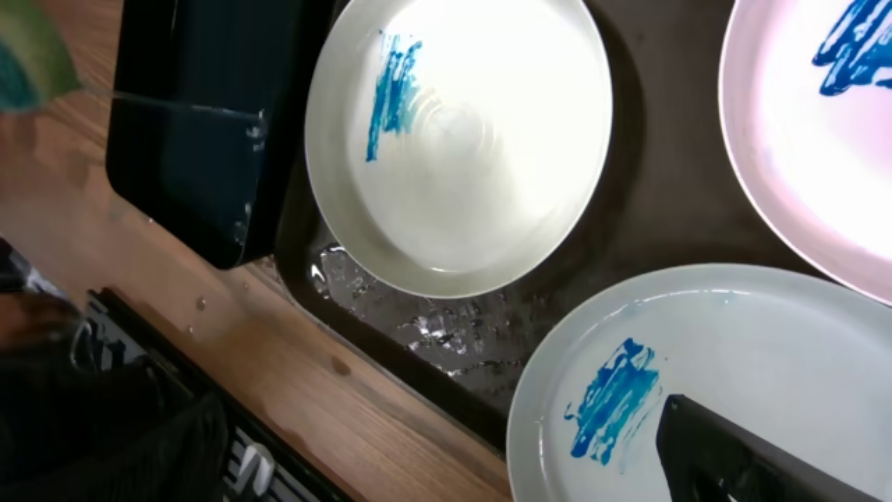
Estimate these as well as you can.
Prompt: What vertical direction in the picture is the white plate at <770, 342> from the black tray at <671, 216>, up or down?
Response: down

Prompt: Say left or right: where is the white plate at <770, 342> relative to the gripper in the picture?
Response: right

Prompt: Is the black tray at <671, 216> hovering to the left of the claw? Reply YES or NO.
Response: NO

